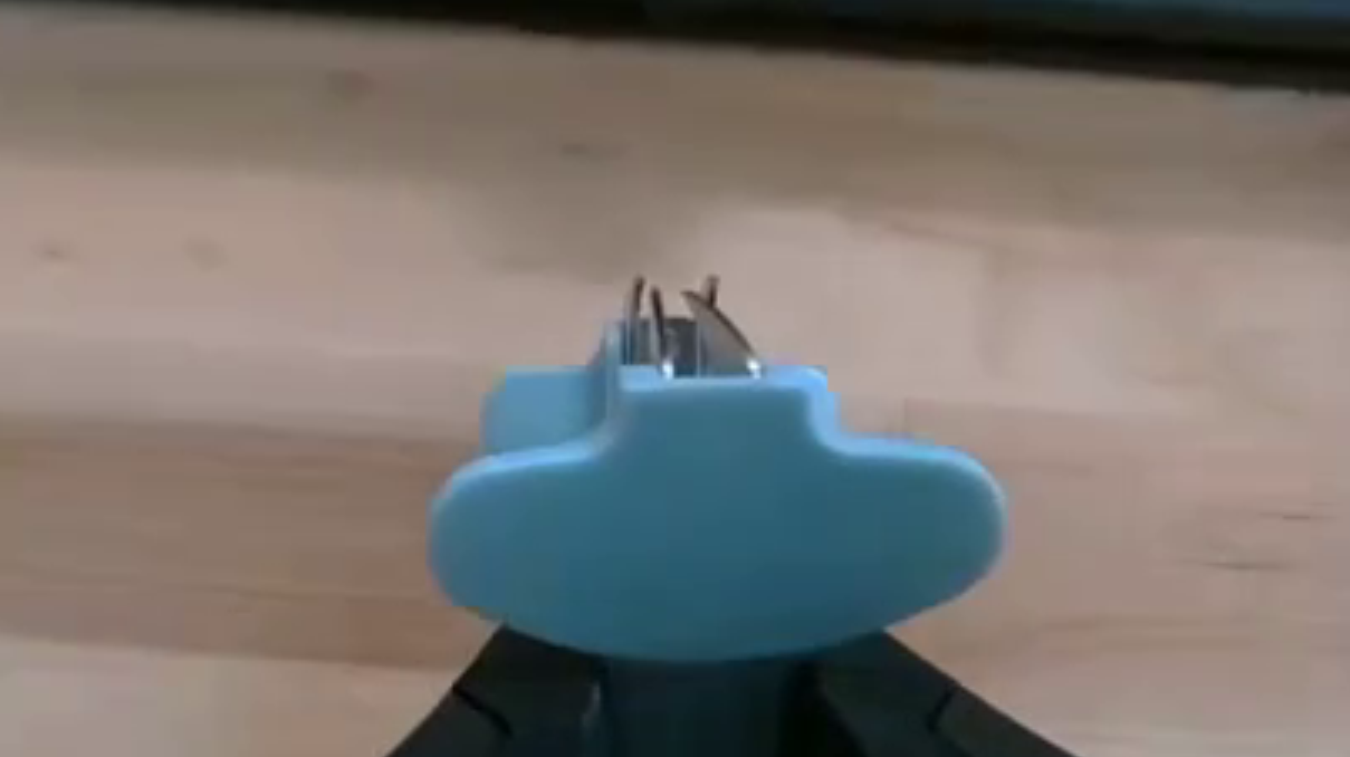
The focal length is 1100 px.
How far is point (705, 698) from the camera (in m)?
0.082
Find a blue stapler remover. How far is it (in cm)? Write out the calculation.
Location: (675, 524)
Edges: (620, 653), (816, 369)
Size in pixels = sqrt((816 - 620)^2 + (653 - 369)^2) = 345 px
Real size ≈ 2.4 cm
Depth = focal length * real size / size in pixels = 1100 * 2.4 / 345 = 7.7 cm
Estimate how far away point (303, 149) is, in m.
0.167
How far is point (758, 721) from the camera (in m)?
0.084
